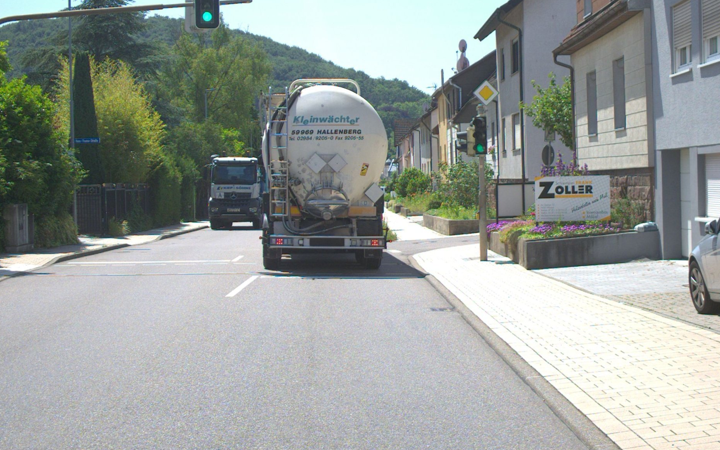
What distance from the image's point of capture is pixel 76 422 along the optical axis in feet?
29.1

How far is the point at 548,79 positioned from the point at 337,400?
35880 mm

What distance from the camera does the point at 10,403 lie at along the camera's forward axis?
32.2ft

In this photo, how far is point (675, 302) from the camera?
55.1 feet

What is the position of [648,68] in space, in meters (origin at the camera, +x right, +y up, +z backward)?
(5.86, 3.17, -26.96)

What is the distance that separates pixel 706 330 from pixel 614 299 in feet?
16.3

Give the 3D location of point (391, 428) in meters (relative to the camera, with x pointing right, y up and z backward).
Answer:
(0.21, -1.35, -8.87)

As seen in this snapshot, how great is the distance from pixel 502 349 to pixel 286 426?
4.86 meters

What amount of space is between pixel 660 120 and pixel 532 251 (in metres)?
3.61

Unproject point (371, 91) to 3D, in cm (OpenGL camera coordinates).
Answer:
(23, 262, -2633)

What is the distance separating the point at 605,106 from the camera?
3266cm

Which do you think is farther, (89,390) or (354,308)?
(354,308)

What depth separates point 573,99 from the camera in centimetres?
3696

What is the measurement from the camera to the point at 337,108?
25752mm

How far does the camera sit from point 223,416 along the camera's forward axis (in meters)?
9.26

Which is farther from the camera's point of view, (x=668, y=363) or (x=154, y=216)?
(x=154, y=216)

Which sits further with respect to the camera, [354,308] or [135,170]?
[135,170]

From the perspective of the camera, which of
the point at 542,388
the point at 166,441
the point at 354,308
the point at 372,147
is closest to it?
the point at 166,441

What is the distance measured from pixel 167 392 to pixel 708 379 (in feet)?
13.6

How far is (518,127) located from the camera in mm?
50134

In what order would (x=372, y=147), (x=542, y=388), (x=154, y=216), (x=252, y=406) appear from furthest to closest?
1. (x=154, y=216)
2. (x=372, y=147)
3. (x=542, y=388)
4. (x=252, y=406)

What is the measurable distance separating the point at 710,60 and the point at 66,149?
1994cm

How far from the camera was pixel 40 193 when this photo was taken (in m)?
36.0
